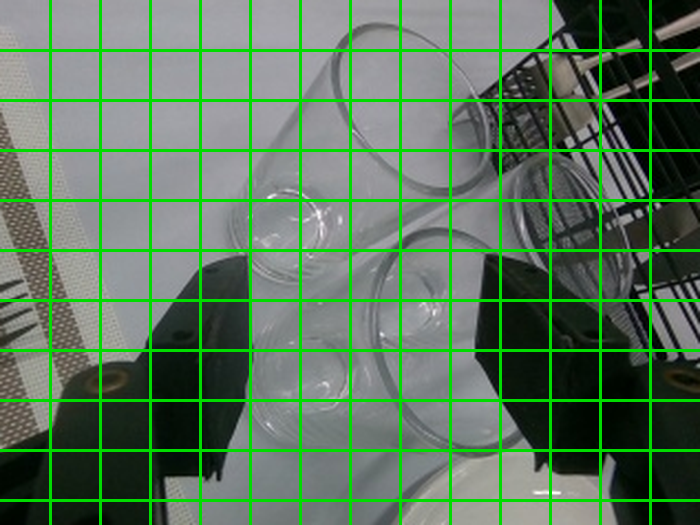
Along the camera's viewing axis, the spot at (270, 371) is 8 in out.
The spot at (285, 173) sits 7 in from the camera.
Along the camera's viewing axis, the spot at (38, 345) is 7 in out.
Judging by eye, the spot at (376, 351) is 4 in from the camera.
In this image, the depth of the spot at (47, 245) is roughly 7 in.
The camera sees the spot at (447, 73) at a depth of 7 in.
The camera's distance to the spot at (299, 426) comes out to 7 in.
